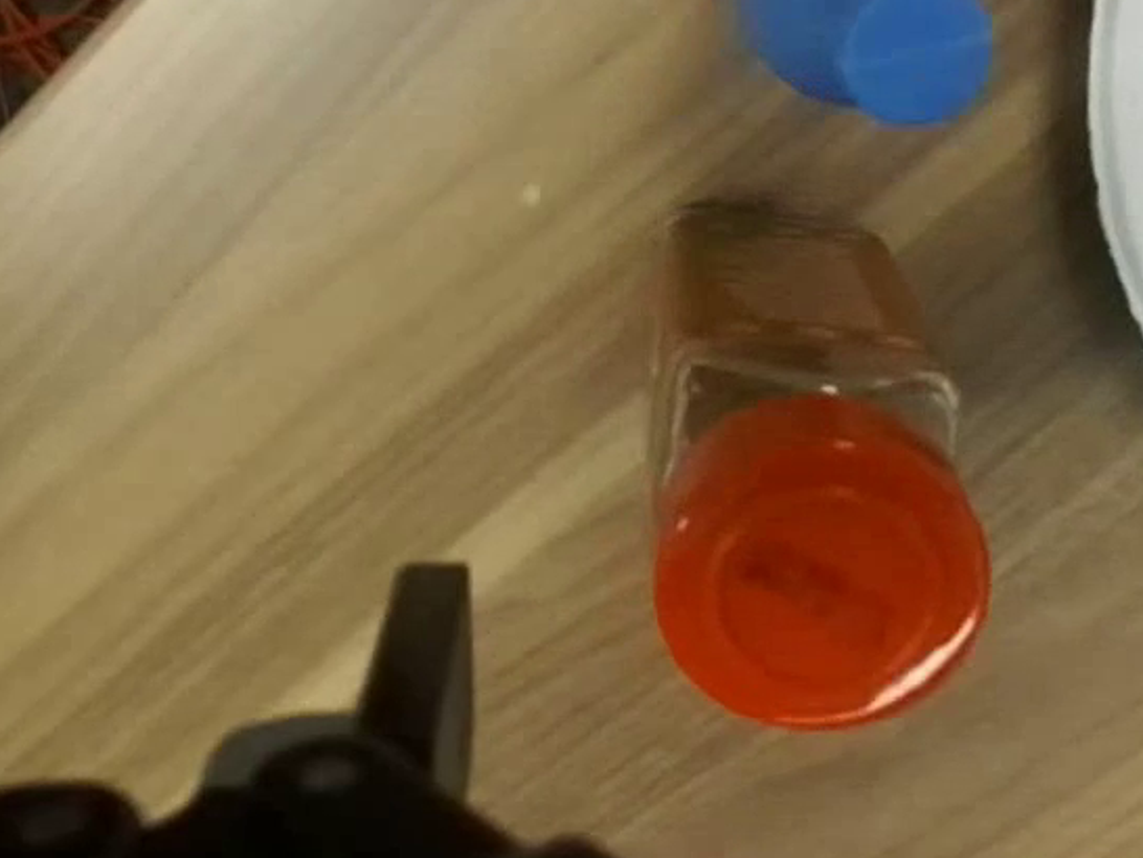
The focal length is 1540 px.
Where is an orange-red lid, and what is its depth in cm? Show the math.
Location: (817, 553)
Opposite edges: (656, 561), (987, 561)
Size in pixels = 987 - 656 = 331 px
Real size ≈ 4.3 cm
Depth = focal length · real size / size in pixels = 1540 · 4.3 / 331 = 20.0 cm
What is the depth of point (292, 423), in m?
0.309
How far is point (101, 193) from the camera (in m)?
0.292
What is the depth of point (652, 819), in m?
0.345
